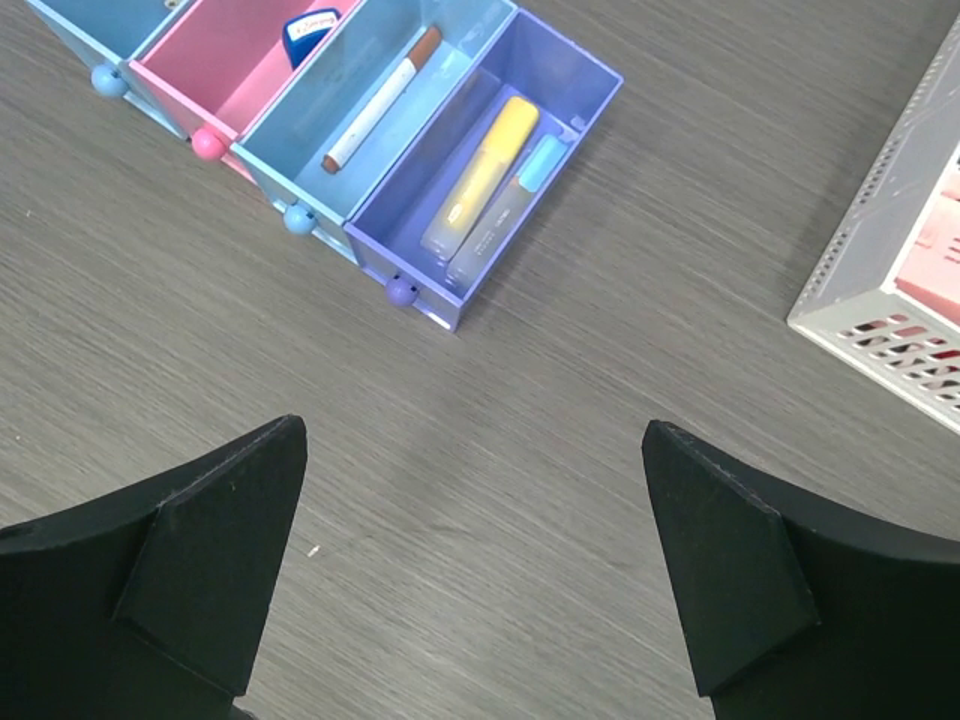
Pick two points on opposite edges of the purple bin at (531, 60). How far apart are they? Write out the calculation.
True span ≈ 18.1 cm
Opposite edges: (387, 297), (564, 38)
Span in pixels = √((564 - 387)² + (297 - 38)²) = 314 px
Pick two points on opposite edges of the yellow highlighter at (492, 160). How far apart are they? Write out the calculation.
True span ≈ 11.7 cm
Opposite edges: (434, 254), (528, 102)
Span in pixels = √((528 - 434)² + (254 - 102)²) = 179 px
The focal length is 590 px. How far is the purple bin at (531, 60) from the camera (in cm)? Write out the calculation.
Distance = focal length · true span / span in pixels = 590 · 18.1 / 314 = 34.0 cm
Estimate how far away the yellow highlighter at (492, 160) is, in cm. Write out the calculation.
Distance = focal length · true span / span in pixels = 590 · 11.7 / 179 = 38.6 cm
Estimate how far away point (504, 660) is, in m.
0.348
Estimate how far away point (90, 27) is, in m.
0.356
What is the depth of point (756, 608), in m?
0.088
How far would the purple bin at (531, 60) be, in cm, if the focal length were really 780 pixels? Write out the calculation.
Distance = focal length · true span / span in pixels = 780 · 18.1 / 314 = 45.0 cm
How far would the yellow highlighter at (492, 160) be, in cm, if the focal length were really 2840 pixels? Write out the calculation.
Distance = focal length · true span / span in pixels = 2840 · 11.7 / 179 = 185.6 cm
